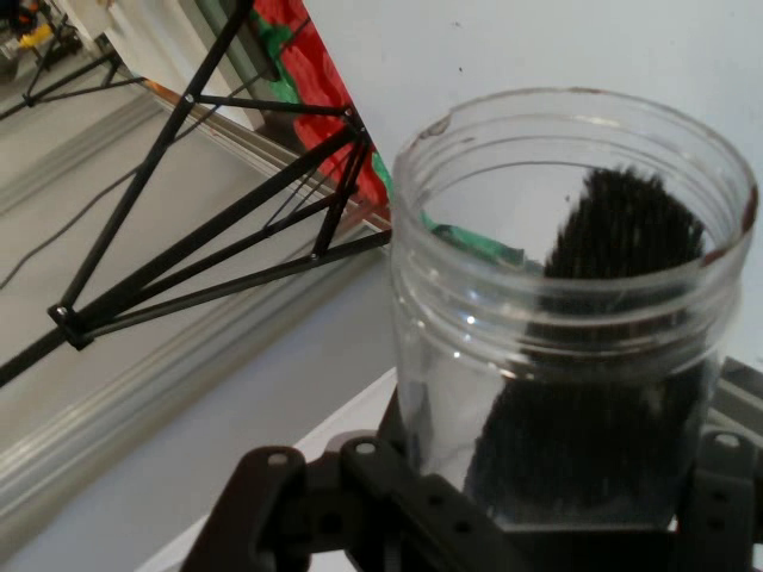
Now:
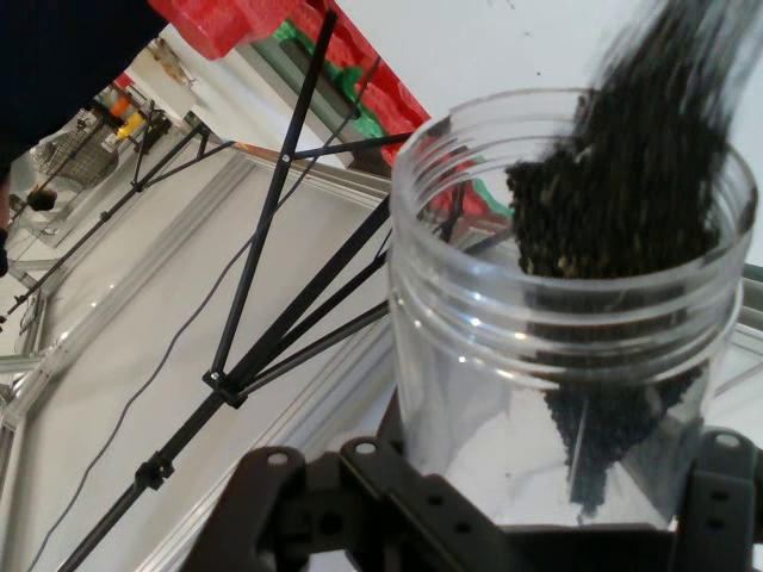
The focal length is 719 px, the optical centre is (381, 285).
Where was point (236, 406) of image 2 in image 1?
[79, 348]
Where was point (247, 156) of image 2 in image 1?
[156, 98]
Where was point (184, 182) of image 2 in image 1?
[81, 108]
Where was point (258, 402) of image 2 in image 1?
[108, 350]
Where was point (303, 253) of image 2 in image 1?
[193, 208]
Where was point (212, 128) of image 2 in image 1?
[124, 58]
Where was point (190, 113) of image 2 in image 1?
[102, 37]
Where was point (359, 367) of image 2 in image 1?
[223, 334]
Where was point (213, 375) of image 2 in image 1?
[60, 310]
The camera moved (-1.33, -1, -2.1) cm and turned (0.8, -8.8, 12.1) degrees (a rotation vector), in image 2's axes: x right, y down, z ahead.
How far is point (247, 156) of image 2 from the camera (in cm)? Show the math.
Same point in image 1: (156, 98)
Lens distortion: small
With the camera's turn undone = (156, 98) rotated by (-0.8, 8.8, -12.1) degrees = (241, 153)
Parallax in x = 241 - 247 = -6 px, too small to triangulate
Depth by eye ≈ 287.9 cm
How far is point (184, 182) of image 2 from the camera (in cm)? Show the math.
Same point in image 1: (81, 108)
Lens distortion: small
With the camera's turn undone = (81, 108) rotated by (-0.8, 8.8, -12.1) degrees = (177, 179)
Parallax in x = 177 - 184 = -7 px, too small to triangulate
Depth by eye ≈ 316.4 cm
